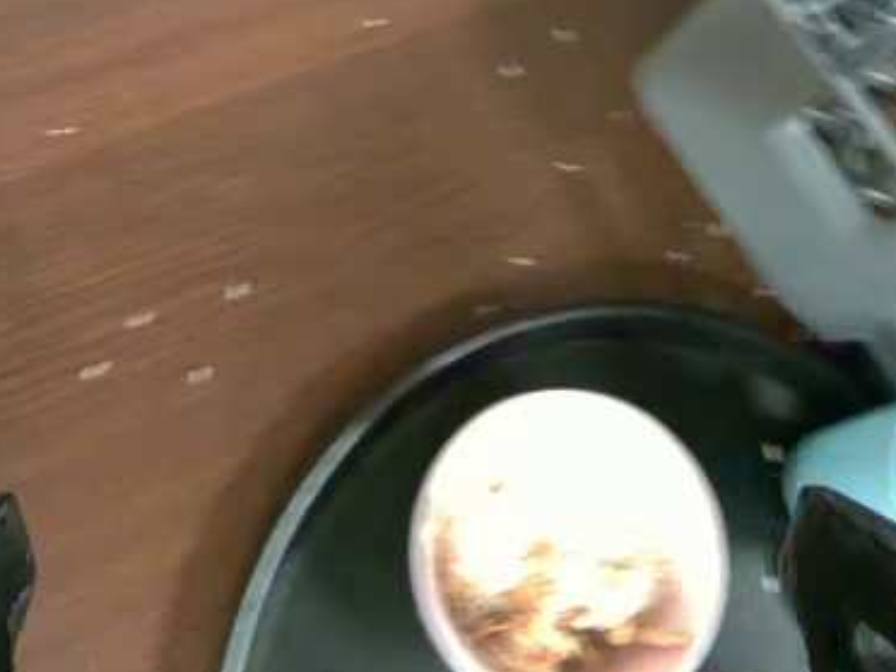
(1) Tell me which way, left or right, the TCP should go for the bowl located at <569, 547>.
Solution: Right for the bowl located at <569, 547>.
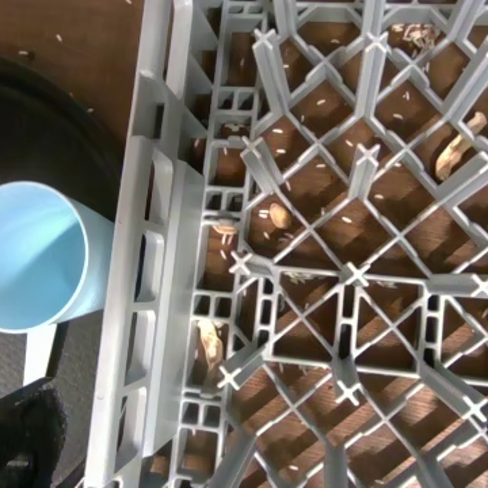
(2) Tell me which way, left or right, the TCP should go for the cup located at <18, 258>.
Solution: Left for the cup located at <18, 258>.
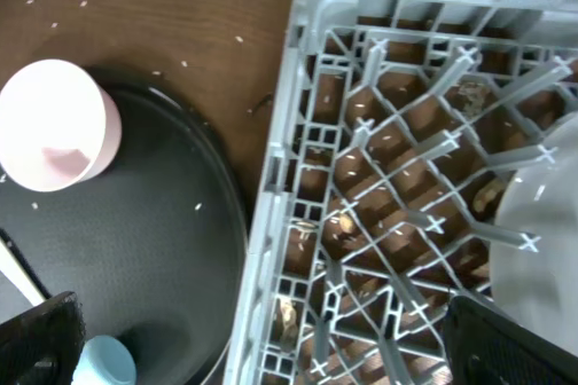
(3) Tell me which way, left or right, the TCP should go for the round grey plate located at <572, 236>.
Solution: Right for the round grey plate located at <572, 236>.
